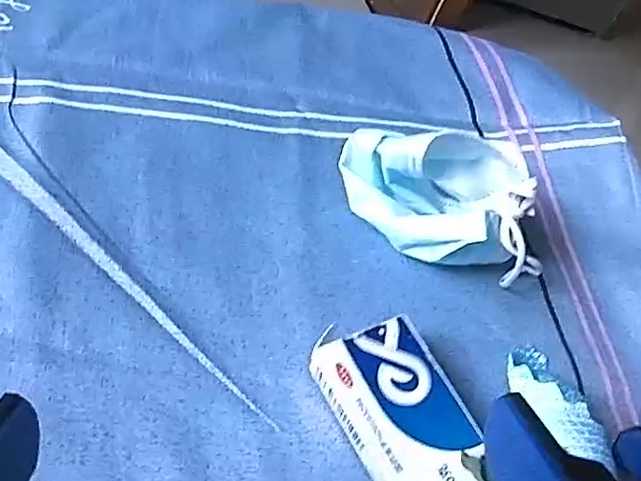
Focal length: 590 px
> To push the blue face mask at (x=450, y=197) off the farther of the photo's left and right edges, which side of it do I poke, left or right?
right
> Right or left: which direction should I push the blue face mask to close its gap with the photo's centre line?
left
